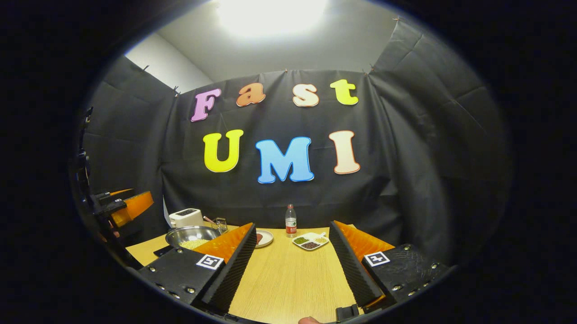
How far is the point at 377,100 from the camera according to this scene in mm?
816

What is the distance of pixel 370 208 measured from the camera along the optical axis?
770 millimetres

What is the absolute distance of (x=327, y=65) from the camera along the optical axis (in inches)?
69.45

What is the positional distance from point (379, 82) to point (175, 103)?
1.802m

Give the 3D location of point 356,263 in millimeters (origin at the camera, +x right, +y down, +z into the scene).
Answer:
(42, 69, 63)

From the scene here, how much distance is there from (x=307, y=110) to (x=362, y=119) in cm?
38.2

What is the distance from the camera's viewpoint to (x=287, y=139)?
897 millimetres

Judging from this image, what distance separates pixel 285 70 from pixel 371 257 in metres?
1.339

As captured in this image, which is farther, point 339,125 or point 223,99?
point 223,99

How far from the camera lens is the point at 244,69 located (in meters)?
1.908

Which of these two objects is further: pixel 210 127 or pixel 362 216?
pixel 210 127

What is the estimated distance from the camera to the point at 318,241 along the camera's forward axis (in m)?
0.612

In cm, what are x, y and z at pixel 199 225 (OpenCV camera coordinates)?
(-55.3, 41.6, 69.2)

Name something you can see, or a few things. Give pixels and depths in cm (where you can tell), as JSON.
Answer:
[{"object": "cooktop", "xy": [161, 250]}, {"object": "wire basket", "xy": [220, 223]}, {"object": "pot", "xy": [189, 234], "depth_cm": 50.8}, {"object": "plastic bottle", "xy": [290, 219], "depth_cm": 72.0}]

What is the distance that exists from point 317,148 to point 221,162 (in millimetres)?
644

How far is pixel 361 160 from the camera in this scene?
820 millimetres

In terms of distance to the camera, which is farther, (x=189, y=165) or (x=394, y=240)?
(x=189, y=165)

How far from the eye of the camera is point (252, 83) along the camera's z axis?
99.3 centimetres
